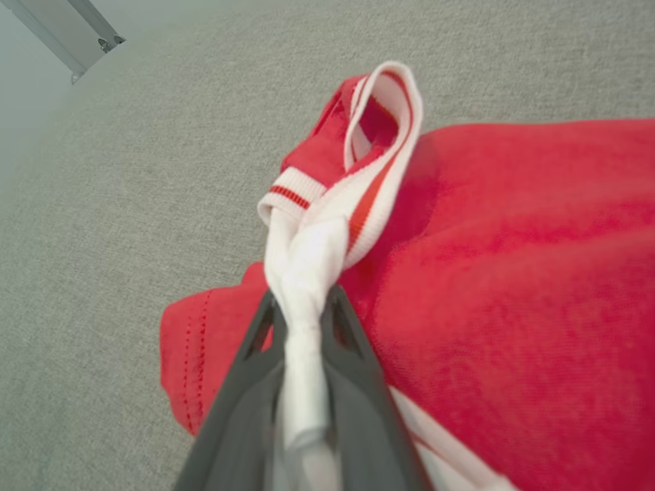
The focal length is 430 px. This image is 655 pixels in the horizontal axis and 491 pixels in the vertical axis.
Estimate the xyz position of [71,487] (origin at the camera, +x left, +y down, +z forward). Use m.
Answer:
(0.118, 0.113, 0.180)

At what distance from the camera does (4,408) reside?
0.227 meters

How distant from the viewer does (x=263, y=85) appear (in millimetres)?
282

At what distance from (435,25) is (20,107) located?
3.014 ft

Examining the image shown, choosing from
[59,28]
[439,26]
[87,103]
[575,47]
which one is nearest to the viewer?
[575,47]

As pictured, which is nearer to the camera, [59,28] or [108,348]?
[108,348]

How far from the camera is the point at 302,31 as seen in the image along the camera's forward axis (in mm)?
306

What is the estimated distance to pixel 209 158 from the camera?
258 mm

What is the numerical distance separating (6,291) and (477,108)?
327mm

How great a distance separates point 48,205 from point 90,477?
0.234 m

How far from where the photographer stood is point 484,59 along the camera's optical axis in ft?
0.698

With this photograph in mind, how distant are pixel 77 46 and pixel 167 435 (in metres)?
1.071

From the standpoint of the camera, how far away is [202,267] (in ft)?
0.687

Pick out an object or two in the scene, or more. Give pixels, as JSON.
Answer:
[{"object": "garment", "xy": [599, 282]}]

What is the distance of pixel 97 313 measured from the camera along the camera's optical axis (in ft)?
0.740

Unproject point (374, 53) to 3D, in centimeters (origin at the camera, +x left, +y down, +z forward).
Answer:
(-2.6, -11.0, 25.1)

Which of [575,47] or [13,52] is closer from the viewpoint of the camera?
[575,47]

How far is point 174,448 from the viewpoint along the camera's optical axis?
16.5 centimetres
